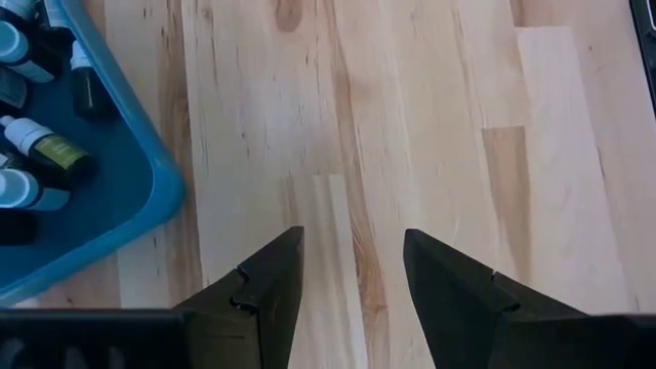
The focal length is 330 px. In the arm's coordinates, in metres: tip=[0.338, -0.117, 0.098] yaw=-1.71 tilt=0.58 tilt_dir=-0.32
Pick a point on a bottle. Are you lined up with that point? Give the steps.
Bottle: at (59, 158)
Where the gripper would land: (330, 253)
Gap right in the picture ≈ -0.142 m
Gap up in the picture ≈ 0.047 m
Picture right, in the arm's axes = (cos(yaw), sin(yaw)) = (cos(-1.71), sin(-1.71)) = (-0.139, -0.990)
Picture up, in the arm's axes = (-sin(yaw), cos(yaw)) = (0.990, -0.139)
Move = gap right · picture right + gap up · picture up = -0.142 · (-0.139, -0.990) + 0.047 · (0.990, -0.139) = (0.066, 0.134) m
New position = tip + move = (0.338, -0.117) + (0.066, 0.134) = (0.404, 0.017) m
Length of the move = √(0.066² + 0.134²) = 0.149 m
Lined up (within 0.02 m)? 0.149 ≥ 0.02, so no
